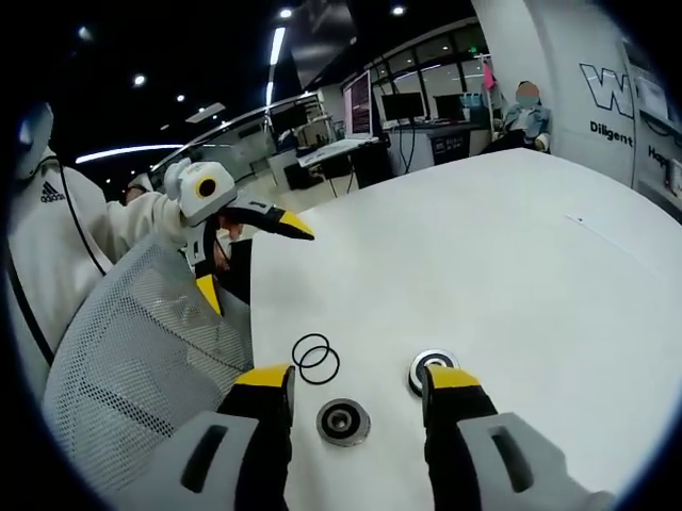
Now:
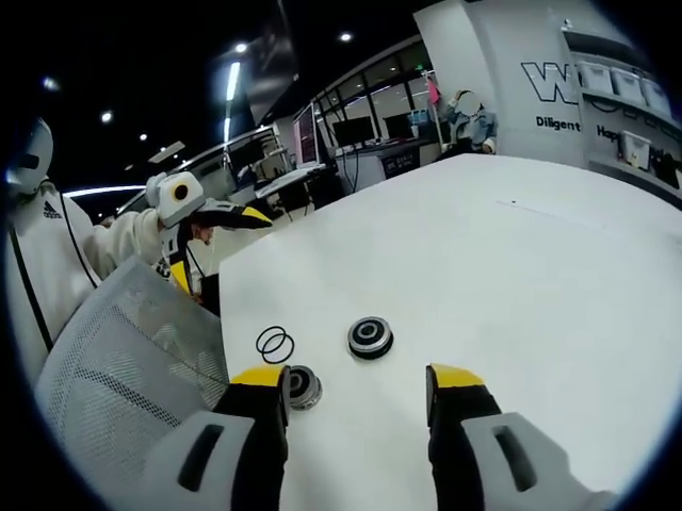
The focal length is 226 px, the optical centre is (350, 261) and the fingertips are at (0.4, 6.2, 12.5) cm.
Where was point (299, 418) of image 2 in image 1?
[341, 456]
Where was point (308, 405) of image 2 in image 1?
[353, 444]
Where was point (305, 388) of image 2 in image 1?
[354, 429]
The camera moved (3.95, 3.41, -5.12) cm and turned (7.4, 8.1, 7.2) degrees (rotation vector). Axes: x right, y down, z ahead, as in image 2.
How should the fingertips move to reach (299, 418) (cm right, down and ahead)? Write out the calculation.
In image 1: (341, 456)
Lens distortion: too large to triangulate
Estimated depth ≈ 16.0 cm
Right of the camera ≈ -4.5 cm
Down from the camera ≈ 13.9 cm
Offset = (right, down, depth) − fingertips = (-4.5, 13.9, 16.0) − (0.4, 6.2, 12.5) = (-4.9, 7.7, 3.5) cm
Between the fingers? no
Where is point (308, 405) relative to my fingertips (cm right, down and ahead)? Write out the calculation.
In image 1: (353, 444)
Lens distortion: too large to triangulate
Estimated depth ≈ 16.6 cm
Right of the camera ≈ -3.7 cm
Down from the camera ≈ 12.6 cm
Offset = (right, down, depth) − fingertips = (-3.7, 12.6, 16.6) − (0.4, 6.2, 12.5) = (-4.1, 6.4, 4.1) cm
Between the fingers? no
